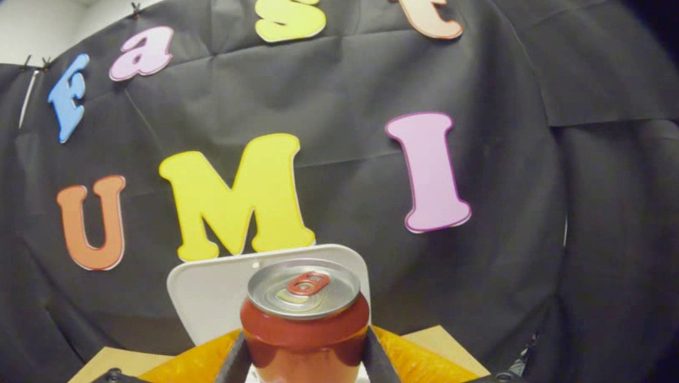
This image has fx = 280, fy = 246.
Question: i need the depth for the surface at (x=246, y=351)
Answer: Seen from the camera, the surface at (x=246, y=351) lies at a depth of 0.102 metres.

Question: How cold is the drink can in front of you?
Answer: Can't tell from a photo

Question: depth check: the surface at (x=409, y=322) beyond the red pop can near (x=305, y=347)?
Answer: yes

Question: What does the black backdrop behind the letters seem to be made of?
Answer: Fabric, by the look of it

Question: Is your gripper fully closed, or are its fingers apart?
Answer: Your gripper's fingers are apart, on either side of the red can.

